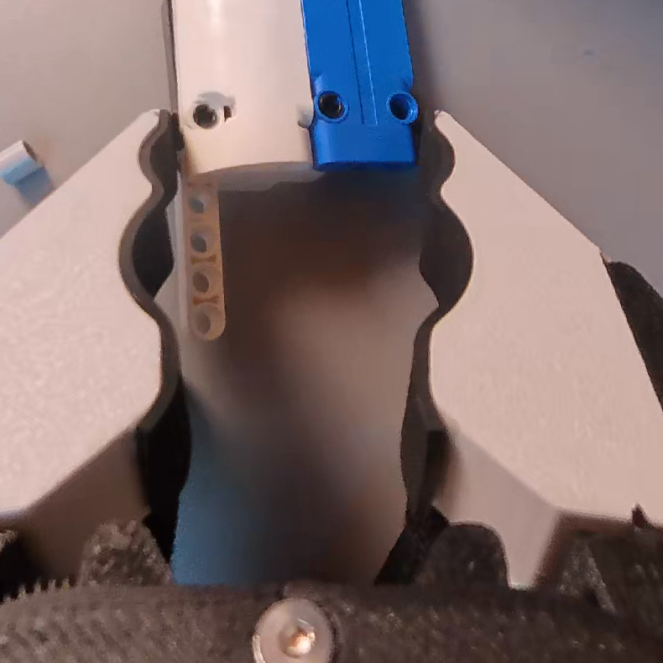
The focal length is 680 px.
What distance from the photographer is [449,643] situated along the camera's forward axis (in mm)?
57

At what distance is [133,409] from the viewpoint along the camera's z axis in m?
0.075

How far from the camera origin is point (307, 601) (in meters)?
0.059

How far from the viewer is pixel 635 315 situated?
0.289 ft

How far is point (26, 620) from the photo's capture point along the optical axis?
0.057 m

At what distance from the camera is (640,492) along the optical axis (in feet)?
0.234

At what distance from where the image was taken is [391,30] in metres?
0.135
